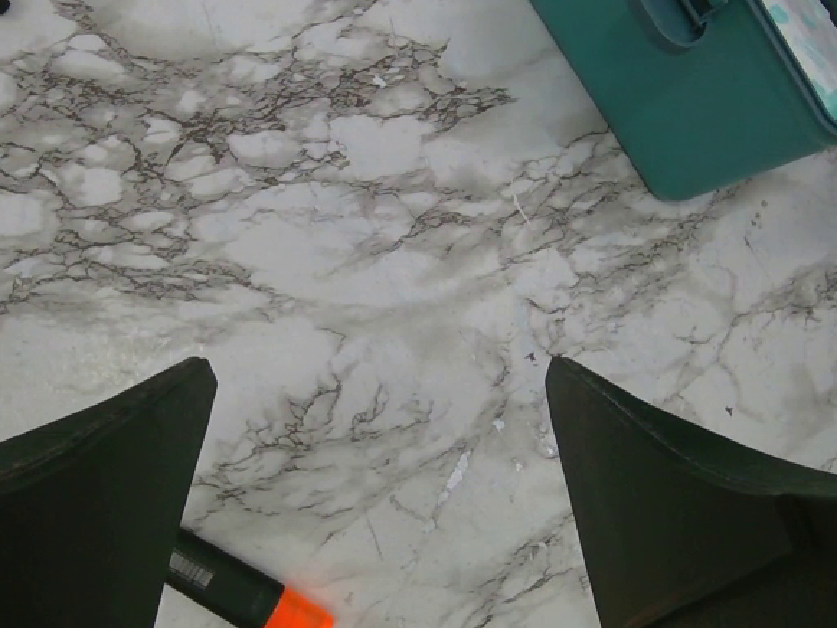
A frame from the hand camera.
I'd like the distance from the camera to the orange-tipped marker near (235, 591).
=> 28.0 cm or so.
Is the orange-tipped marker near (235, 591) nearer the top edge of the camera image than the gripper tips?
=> No.
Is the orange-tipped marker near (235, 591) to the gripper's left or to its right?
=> Looks like left.
